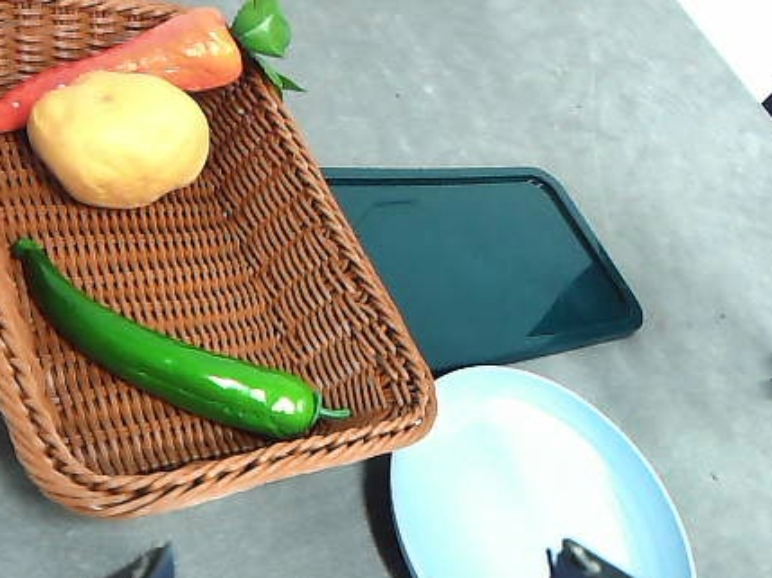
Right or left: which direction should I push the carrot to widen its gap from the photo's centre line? left
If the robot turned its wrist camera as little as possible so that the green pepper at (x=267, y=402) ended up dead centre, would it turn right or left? left
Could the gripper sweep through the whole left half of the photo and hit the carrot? yes
